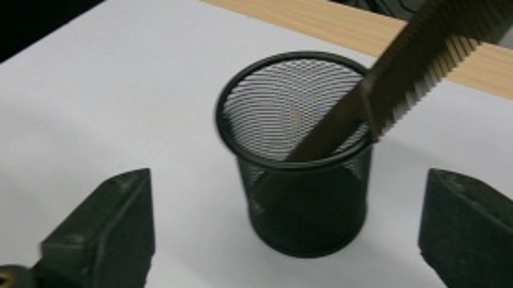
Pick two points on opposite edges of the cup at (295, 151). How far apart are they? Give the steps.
Actual span ≈ 12.7 cm
Opposite edges: (286, 54), (305, 256)
Span in the image = sqrt((305 - 286)^2 + (256 - 54)^2) = 203 px
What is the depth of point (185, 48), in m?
0.428
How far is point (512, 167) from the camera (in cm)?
28.2
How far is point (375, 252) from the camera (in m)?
0.256
